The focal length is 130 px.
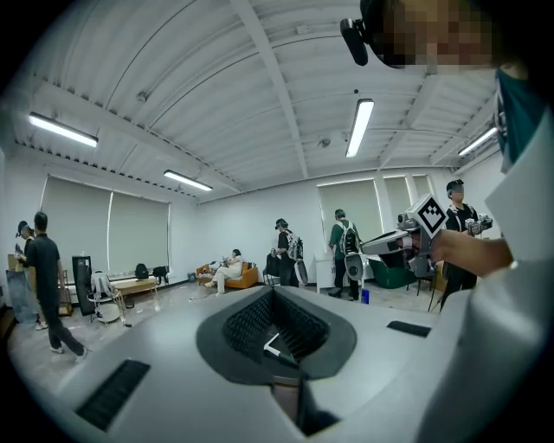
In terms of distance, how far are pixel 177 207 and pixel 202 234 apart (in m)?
1.326

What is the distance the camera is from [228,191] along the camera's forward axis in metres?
4.003

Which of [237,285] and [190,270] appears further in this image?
[190,270]

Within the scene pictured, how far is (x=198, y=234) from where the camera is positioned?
441.6cm

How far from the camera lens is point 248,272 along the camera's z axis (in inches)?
128.77

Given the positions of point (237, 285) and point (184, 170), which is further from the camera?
point (237, 285)

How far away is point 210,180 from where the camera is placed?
3346mm

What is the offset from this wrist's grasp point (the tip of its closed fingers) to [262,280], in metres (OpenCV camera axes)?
(-0.419, 1.649, 3.453)

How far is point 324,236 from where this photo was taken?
3331mm

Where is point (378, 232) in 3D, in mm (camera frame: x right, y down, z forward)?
(2727, 282, 2986)

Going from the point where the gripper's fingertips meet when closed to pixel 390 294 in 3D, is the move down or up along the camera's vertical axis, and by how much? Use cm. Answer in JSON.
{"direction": "down", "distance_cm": 140.5}

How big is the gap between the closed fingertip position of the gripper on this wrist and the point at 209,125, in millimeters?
2301

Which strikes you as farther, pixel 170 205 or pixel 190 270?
pixel 190 270

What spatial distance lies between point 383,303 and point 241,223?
13.170 ft

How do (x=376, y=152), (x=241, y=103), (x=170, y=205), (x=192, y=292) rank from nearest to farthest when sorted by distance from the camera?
1. (x=241, y=103)
2. (x=376, y=152)
3. (x=192, y=292)
4. (x=170, y=205)

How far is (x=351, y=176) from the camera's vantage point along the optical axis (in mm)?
3222

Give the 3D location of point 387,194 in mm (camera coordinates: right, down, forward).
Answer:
(3023, -759, 2919)

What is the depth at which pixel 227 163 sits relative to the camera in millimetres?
2678

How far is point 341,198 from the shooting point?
130.08 inches

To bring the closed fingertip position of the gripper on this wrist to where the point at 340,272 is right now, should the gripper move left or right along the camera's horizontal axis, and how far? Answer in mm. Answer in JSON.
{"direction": "right", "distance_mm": 1305}

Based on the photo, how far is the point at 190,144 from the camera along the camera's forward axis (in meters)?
1.829

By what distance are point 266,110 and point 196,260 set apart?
4991mm

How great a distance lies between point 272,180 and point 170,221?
11.397ft

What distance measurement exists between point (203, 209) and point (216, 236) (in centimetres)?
119.8

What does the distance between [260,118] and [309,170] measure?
2.021 metres

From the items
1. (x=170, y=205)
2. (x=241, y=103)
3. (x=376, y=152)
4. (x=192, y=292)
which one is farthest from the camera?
(x=170, y=205)

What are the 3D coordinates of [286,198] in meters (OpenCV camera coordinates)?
(0.280, -0.656, 3.626)
